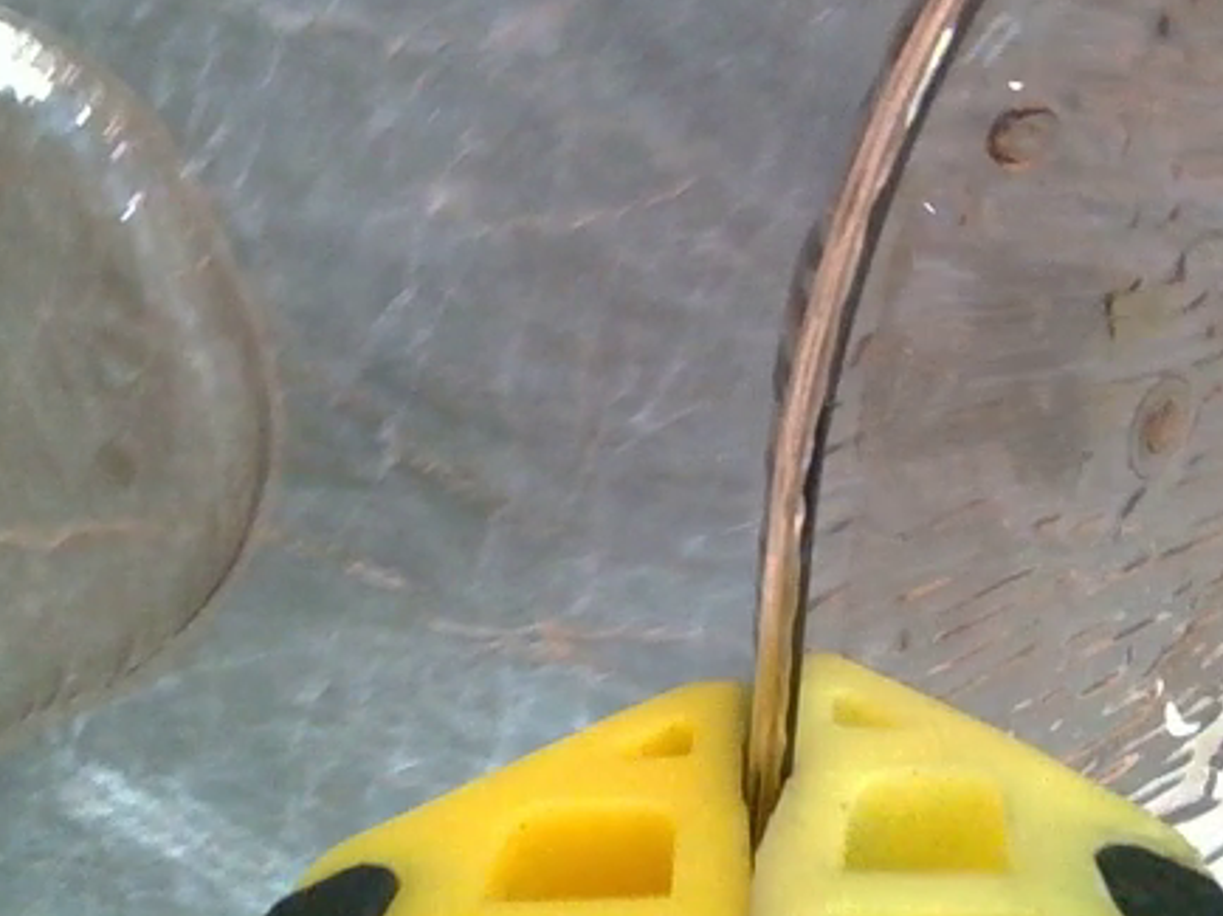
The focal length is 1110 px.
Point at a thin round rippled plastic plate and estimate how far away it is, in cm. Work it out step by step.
Location: (74, 387)
Endpoints: (74, 57), (74, 700)
Size in the image = 700 − 57 = 643 px
Actual size ≈ 13.4 cm
Depth = focal length × actual size / size in the image = 1110 × 13.4 / 643 = 23.1 cm
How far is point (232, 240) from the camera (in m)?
0.24
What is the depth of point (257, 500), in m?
0.24
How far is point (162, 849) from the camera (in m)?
0.24
